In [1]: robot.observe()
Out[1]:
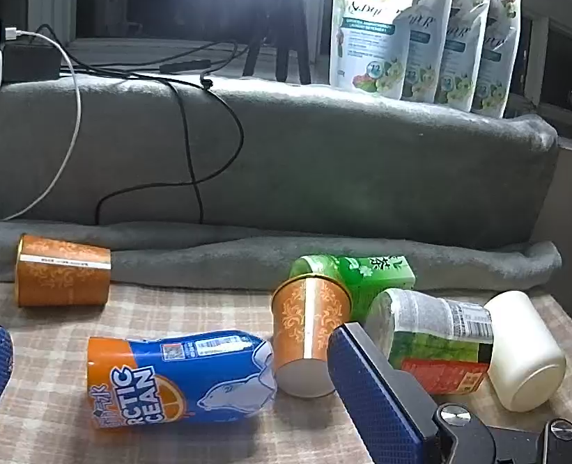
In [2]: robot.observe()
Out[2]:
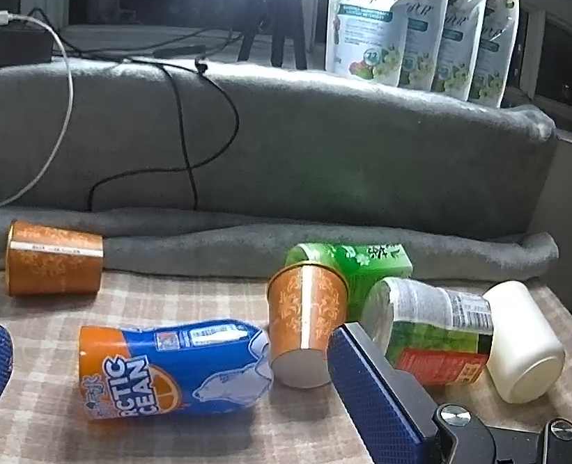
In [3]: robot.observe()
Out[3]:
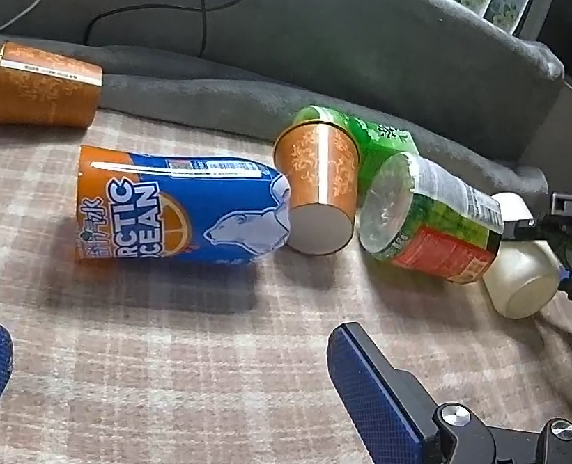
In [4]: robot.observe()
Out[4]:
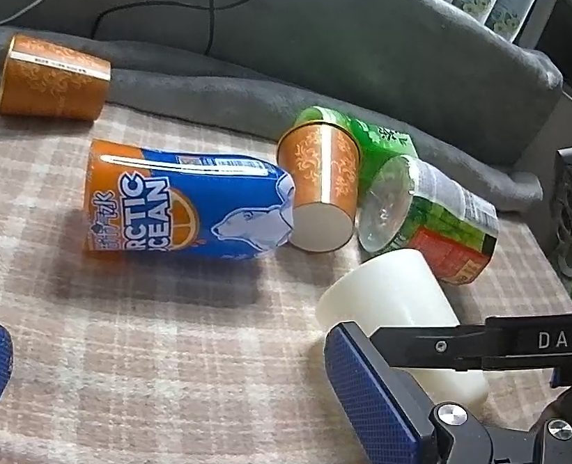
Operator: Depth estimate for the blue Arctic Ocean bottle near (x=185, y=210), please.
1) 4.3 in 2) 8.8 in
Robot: 2) 8.8 in
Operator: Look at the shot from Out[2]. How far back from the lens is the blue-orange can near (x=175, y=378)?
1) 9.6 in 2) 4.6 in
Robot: 1) 9.6 in
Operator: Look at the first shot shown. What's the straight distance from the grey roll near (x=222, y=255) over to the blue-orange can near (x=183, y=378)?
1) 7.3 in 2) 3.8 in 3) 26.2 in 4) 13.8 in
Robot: 1) 7.3 in
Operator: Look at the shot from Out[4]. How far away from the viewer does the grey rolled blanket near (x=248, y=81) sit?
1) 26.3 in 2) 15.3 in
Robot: 2) 15.3 in
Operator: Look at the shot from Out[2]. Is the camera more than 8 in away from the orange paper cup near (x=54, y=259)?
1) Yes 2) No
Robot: 1) Yes
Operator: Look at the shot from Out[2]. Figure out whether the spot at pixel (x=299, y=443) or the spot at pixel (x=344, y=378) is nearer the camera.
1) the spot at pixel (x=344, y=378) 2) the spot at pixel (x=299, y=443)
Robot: 1) the spot at pixel (x=344, y=378)
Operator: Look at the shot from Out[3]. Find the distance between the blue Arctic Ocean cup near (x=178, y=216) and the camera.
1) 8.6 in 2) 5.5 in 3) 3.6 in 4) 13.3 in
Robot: 1) 8.6 in
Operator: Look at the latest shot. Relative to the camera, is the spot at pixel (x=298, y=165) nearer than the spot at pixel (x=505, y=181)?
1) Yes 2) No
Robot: 1) Yes
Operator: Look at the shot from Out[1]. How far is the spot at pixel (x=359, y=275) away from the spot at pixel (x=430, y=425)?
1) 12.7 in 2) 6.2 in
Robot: 1) 12.7 in
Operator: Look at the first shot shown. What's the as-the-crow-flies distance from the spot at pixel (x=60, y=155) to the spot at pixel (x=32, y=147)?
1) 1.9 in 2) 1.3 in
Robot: 2) 1.3 in
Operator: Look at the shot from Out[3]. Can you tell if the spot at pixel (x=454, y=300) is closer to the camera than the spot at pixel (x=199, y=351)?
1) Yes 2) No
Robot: 2) No
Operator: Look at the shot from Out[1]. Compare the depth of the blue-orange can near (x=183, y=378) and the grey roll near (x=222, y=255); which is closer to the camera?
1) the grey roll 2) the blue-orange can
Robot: 2) the blue-orange can
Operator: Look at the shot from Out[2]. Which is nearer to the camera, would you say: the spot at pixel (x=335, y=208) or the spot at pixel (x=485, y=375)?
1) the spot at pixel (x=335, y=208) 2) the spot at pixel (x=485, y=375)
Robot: 2) the spot at pixel (x=485, y=375)
